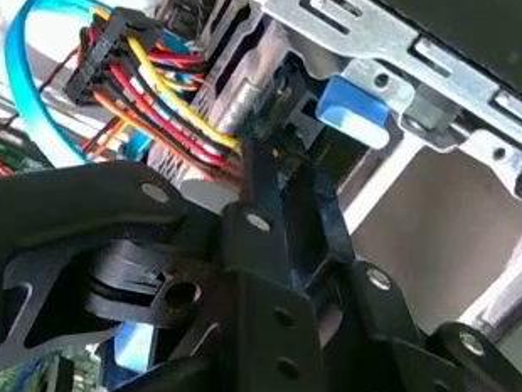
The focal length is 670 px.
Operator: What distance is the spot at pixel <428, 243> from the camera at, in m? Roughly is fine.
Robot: It's 0.23m away.
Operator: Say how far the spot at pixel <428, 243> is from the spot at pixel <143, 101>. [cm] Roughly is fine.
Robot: Looks like 12cm.
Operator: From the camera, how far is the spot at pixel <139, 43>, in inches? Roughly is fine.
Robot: It's roughly 6in from the lens.
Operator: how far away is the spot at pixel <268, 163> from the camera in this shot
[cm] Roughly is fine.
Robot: About 15cm from the camera.
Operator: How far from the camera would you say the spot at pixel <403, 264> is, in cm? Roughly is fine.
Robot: Depth: 25cm.
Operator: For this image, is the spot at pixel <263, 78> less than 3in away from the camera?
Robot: No
